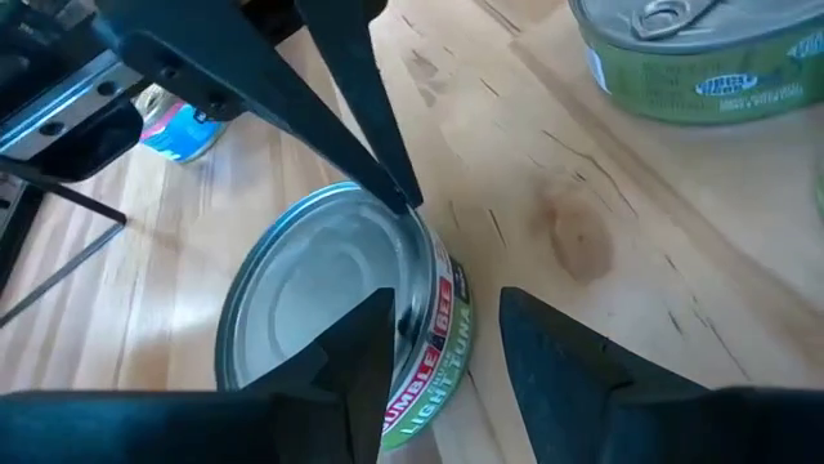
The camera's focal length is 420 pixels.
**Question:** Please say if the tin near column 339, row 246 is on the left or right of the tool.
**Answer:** left

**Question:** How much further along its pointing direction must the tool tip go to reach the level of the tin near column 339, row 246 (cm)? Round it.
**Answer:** 4 cm

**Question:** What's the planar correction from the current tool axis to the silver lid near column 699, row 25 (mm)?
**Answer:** right: 63 mm, up: 70 mm

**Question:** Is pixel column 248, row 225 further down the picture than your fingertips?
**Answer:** no

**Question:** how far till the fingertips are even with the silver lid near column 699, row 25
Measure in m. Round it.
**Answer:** 0.02 m

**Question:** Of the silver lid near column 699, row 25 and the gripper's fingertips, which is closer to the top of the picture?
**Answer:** the silver lid near column 699, row 25

